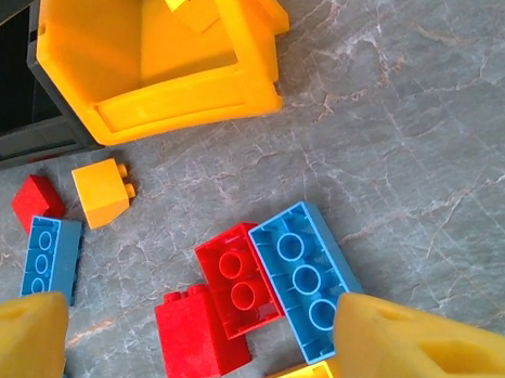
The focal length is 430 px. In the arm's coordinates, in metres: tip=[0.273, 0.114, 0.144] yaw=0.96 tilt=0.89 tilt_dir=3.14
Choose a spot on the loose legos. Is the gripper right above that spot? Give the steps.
Loose legos: pixel (288, 261)
Going straight down, the gripper lands at: (351, 285)
Gap right in the picture ≈ -0.028 m
Gap up in the picture ≈ 0.011 m
Picture right, in the arm's axes = (cos(yaw), sin(yaw)) = (cos(0.96), sin(0.96)) = (0.574, 0.819)
Picture up, in the arm's axes = (-sin(yaw), cos(yaw)) = (-0.819, 0.574)
Move = gap right * picture right + gap up * picture up = -0.028 * (0.574, 0.819) + 0.011 * (-0.819, 0.574) = (-0.025, -0.017) m
Target = tip + move = (0.273, 0.114) + (-0.025, -0.017) = (0.248, 0.097) m
Distance to move = sqrt((-0.025)^2 + (-0.017)^2) = 0.030 m
Lined up (within 0.02 m)? 0.030 >= 0.02, so no
